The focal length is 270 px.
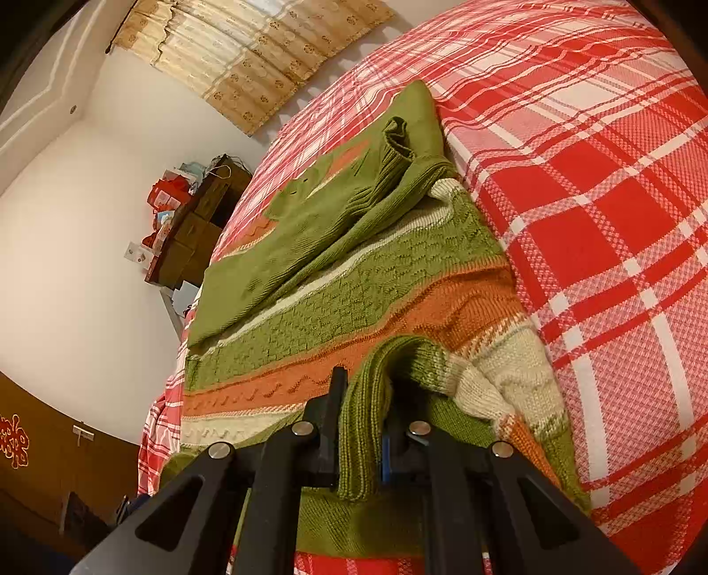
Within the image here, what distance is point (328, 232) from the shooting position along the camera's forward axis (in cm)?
20.0

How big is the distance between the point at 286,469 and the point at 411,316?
0.305 ft

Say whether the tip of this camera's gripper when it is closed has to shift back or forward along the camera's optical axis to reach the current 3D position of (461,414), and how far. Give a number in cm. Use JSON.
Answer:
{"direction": "back", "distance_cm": 3.1}

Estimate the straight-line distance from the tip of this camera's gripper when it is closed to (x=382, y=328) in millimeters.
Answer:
32

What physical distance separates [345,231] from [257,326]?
4.65 inches

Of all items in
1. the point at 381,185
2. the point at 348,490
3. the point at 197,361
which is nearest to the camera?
the point at 348,490

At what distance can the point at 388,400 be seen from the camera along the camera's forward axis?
92 mm

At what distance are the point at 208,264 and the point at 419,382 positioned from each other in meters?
1.787

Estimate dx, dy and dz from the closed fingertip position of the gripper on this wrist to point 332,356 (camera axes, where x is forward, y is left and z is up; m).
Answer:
(0.035, 0.016, 0.006)

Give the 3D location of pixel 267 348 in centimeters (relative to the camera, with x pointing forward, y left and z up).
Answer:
(21.5, 7.3, -3.5)

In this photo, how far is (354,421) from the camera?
84mm

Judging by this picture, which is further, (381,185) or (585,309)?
(381,185)

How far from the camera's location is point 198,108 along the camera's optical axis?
152.6cm

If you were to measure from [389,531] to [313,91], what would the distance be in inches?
90.48

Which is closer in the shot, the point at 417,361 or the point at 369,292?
the point at 417,361

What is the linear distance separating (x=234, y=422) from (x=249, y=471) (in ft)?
0.572

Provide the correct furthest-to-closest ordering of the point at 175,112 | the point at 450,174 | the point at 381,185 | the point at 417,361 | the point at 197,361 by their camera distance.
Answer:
the point at 175,112
the point at 197,361
the point at 381,185
the point at 450,174
the point at 417,361

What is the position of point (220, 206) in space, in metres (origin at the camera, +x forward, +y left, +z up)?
(1.921, 1.115, 0.810)

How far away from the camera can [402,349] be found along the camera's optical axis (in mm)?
105

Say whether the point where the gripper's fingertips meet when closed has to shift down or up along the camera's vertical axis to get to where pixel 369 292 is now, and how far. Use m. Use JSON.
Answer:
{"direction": "up", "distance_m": 0.044}

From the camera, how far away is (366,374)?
0.096 meters

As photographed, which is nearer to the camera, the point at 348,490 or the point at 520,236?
the point at 348,490

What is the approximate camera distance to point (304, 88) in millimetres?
1544

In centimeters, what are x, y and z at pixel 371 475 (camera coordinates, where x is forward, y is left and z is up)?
(7.3, -0.5, -5.3)

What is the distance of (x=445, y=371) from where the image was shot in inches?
3.95

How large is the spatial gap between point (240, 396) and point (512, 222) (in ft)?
0.789

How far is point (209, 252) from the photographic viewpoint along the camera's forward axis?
156.9 cm
